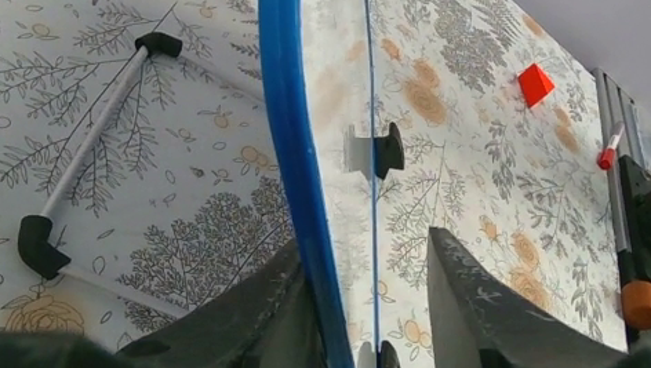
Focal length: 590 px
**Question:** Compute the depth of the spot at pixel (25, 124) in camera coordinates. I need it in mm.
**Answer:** 266 mm

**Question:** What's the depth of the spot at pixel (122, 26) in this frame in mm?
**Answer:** 331 mm

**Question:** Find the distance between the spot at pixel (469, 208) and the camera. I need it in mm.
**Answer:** 427 mm

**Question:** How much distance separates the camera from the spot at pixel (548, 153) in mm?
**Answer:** 560 mm

